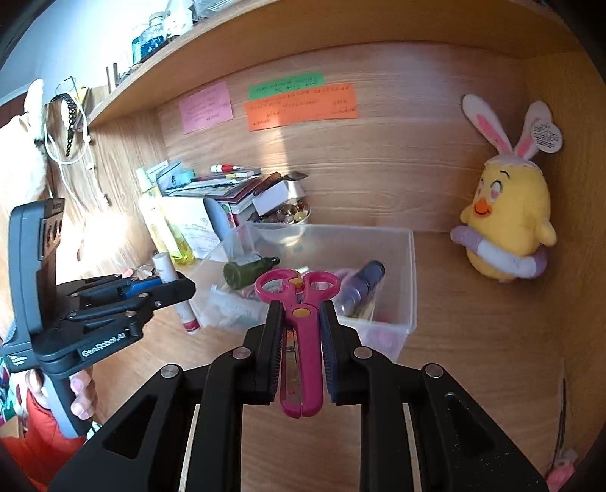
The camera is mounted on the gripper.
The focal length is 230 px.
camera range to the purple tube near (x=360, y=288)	23 centimetres
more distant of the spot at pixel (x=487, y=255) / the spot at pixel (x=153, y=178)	the spot at pixel (x=153, y=178)
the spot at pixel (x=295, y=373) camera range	9 centimetres
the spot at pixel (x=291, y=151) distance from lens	41 centimetres
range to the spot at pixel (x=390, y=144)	34 centimetres
